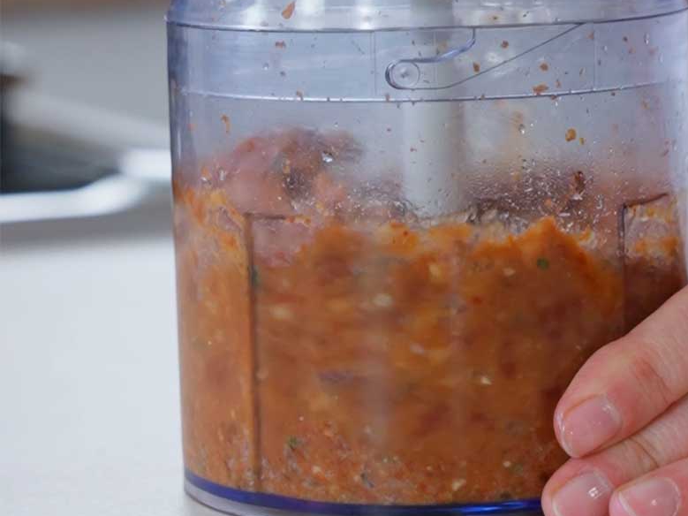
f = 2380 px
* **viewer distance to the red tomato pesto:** 51.5 cm
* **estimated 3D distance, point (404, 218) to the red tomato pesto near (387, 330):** 2.4 cm
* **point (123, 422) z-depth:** 61.7 cm
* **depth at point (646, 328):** 52.8 cm
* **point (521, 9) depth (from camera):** 51.5 cm
